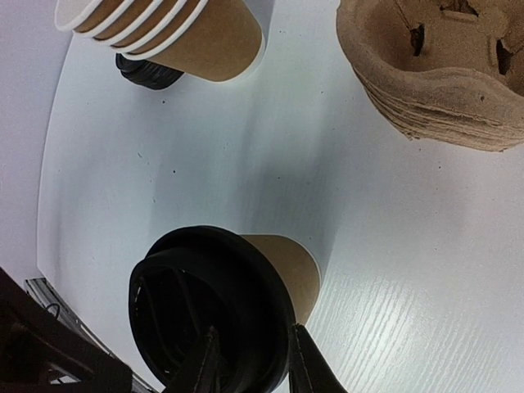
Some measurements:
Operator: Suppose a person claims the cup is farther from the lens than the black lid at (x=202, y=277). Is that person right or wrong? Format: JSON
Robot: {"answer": "right"}
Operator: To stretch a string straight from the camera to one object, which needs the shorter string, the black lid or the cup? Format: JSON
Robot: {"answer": "the black lid"}
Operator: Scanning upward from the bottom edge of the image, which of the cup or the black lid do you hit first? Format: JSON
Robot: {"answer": "the black lid"}
